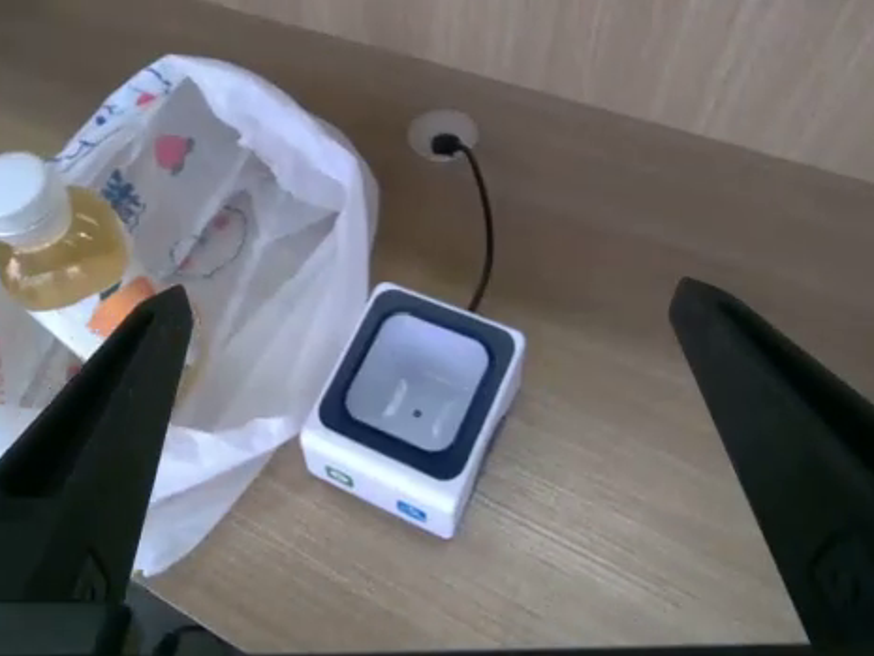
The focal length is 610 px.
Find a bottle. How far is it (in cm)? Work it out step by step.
Position in the image: (66, 267)
Edge pixels: (5, 289), (100, 196)
Size in the image = √((100 − 5)² + (289 − 196)²) = 133 px
Real size ≈ 6.5 cm
Distance = focal length × real size ÷ size in the image = 610 × 6.5 ÷ 133 = 29.8 cm
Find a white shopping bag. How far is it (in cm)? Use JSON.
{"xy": [237, 185], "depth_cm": 48.4}
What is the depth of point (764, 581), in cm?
33.4
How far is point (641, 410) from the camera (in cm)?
38.7
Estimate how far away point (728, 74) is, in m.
0.44
